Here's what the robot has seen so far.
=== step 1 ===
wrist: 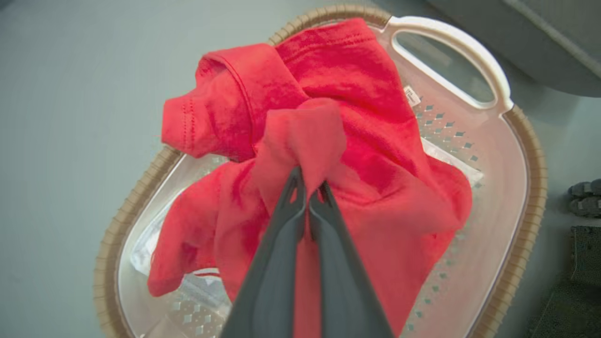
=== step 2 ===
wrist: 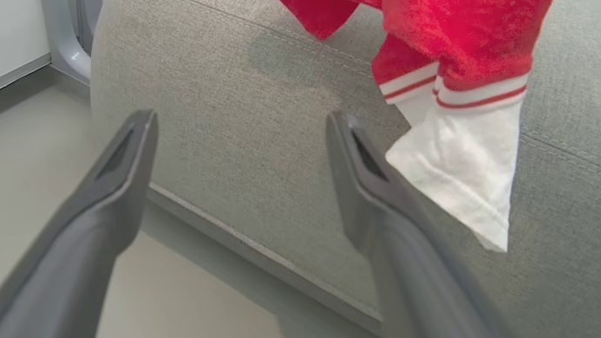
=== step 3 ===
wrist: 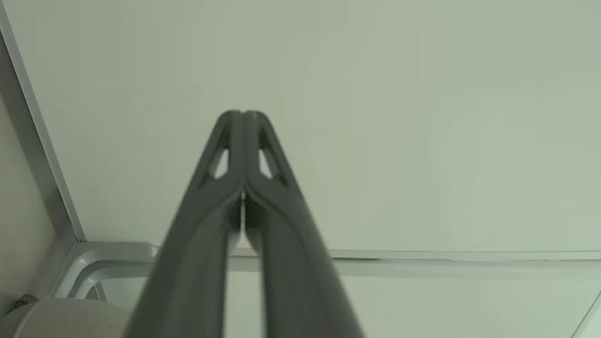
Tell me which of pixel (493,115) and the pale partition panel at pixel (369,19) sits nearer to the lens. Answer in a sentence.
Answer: Of pixel (493,115) and the pale partition panel at pixel (369,19), the camera is closer to the pale partition panel at pixel (369,19).
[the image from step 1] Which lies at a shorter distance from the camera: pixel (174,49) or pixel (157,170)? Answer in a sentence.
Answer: For pixel (174,49) versus pixel (157,170), closer to the camera is pixel (157,170).
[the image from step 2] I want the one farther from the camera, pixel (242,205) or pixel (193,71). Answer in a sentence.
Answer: Of pixel (242,205) and pixel (193,71), the one farther from the camera is pixel (242,205).
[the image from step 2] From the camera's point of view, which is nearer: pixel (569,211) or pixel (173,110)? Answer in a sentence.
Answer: Comparing how far pixel (569,211) and pixel (173,110) are from the camera, the nearer is pixel (569,211).
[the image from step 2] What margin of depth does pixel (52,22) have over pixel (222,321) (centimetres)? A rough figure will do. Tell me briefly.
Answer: The range offset of pixel (52,22) beyond pixel (222,321) is 8 centimetres.
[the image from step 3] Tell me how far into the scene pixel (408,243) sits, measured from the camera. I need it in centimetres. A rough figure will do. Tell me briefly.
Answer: The picture puts pixel (408,243) at a depth of 88 centimetres.
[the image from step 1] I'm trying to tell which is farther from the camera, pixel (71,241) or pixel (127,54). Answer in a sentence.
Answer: Seen from the camera, of pixel (71,241) and pixel (127,54) the further one is pixel (127,54).
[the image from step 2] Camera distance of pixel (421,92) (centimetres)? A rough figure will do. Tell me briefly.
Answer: The picture puts pixel (421,92) at a depth of 25 centimetres.
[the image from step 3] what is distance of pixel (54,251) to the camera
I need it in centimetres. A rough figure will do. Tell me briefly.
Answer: The depth of pixel (54,251) is 84 centimetres.
